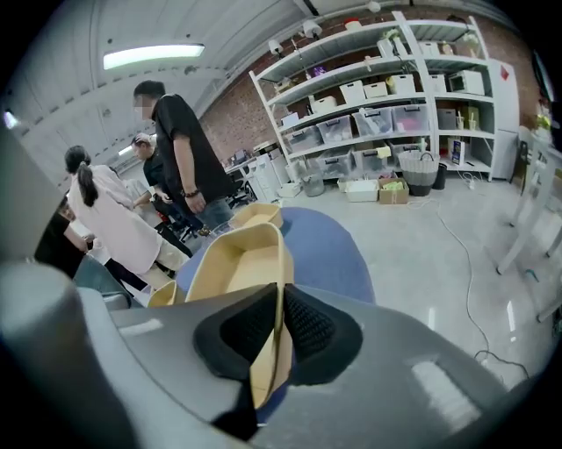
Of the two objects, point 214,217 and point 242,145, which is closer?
point 214,217

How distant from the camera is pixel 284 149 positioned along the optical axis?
1.83 m

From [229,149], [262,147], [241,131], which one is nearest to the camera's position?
[262,147]

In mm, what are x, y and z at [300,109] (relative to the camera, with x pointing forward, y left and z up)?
(1763, -311, 1822)

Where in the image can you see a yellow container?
[233,264]

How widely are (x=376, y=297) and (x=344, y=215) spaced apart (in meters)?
0.84

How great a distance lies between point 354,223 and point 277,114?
2.22m

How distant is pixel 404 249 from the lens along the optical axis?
72.2 centimetres

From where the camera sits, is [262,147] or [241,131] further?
[241,131]

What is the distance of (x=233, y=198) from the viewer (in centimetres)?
269.4

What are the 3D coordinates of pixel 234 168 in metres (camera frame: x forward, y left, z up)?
(2.608, 0.983, 1.112)

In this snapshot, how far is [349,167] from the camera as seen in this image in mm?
1484

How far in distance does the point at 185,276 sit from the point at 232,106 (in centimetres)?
336.2

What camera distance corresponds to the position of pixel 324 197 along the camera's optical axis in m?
1.68

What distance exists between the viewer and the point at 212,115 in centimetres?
258.0

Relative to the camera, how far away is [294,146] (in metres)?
1.73

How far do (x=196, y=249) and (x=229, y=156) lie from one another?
2545 millimetres

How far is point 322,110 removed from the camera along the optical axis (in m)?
1.28
